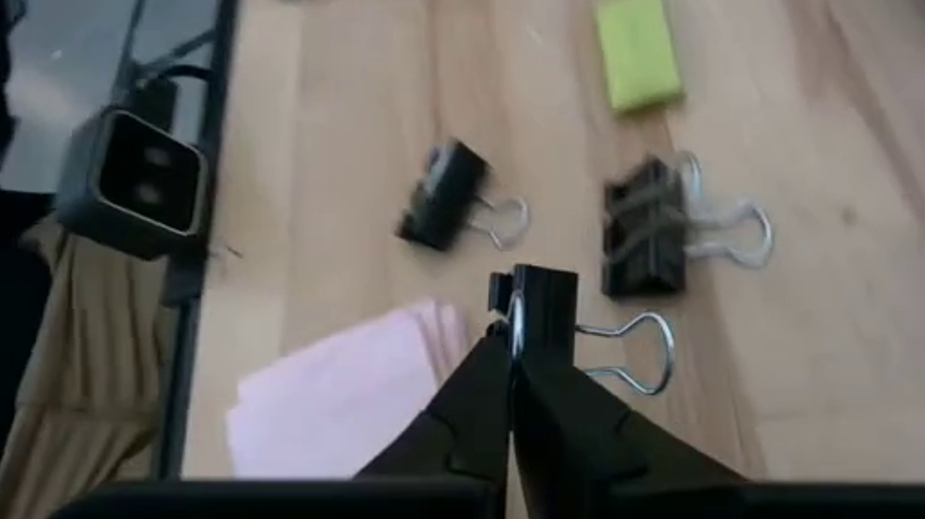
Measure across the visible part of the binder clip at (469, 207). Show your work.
Physical size ~ 3.7 cm
Endpoints: (419, 184), (524, 234)
Apparent size = sqrt((524 - 419)**2 + (234 - 184)**2) = 116 px
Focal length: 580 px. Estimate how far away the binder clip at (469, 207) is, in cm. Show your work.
Depth = focal length * physical size / apparent size = 580 * 3.7 / 116 = 18.5 cm
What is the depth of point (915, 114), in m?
0.134
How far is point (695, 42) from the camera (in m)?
0.168
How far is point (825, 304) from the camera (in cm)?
12.9
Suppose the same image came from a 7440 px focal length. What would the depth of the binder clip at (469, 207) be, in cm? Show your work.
Depth = focal length * physical size / apparent size = 7440 * 3.7 / 116 = 237.3 cm
